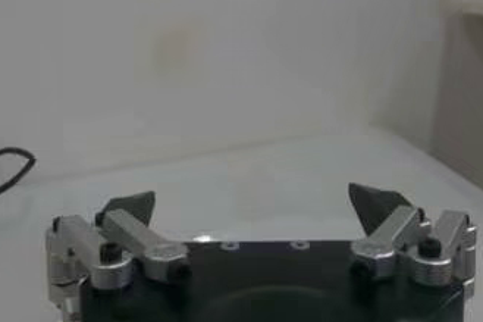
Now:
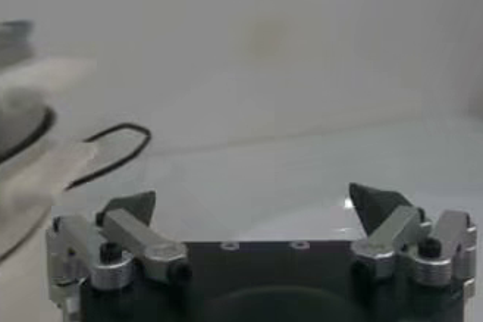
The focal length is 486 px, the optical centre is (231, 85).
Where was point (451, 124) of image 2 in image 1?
[358, 137]
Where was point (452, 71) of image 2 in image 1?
[359, 82]
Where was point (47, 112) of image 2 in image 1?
out of view
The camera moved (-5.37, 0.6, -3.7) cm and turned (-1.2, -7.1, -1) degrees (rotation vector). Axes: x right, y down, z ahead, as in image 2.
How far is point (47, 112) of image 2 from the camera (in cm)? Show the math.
In image 1: out of view, so can't triangulate
Estimated depth: about 37.6 cm
